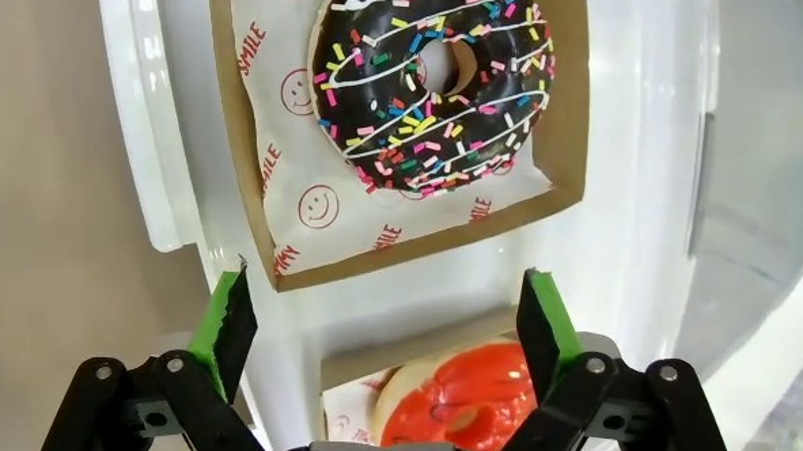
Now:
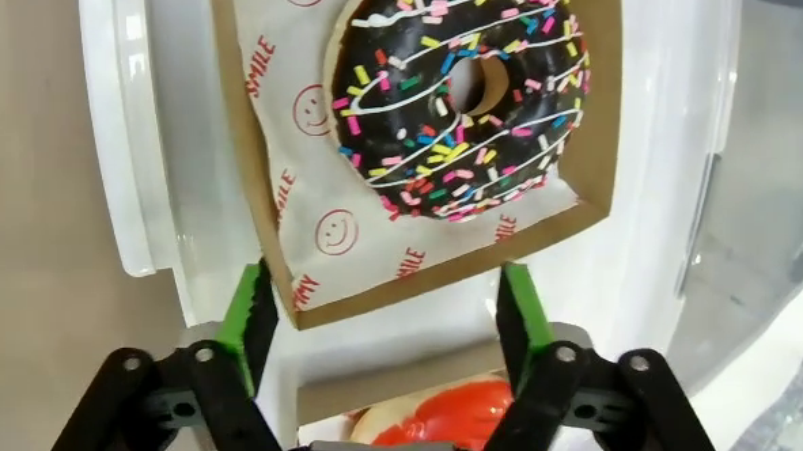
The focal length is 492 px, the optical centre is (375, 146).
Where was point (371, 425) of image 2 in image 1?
[393, 392]
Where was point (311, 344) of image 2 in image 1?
[326, 316]
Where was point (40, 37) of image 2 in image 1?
[66, 46]
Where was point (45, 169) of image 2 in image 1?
[76, 164]
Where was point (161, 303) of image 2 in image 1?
[188, 283]
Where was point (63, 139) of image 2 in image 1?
[91, 135]
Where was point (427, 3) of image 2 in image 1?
out of view
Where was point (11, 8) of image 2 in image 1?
[38, 23]
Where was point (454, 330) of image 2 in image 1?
[466, 297]
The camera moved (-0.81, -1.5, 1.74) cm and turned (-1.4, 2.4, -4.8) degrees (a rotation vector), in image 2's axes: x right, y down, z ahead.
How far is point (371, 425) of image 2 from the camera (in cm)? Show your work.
Same point in image 1: (393, 392)
Lens distortion: too large to triangulate
Estimated depth ≈ 19.3 cm
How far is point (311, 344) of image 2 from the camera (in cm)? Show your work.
Same point in image 1: (326, 316)
Lens distortion: too large to triangulate
Estimated depth ≈ 19.4 cm
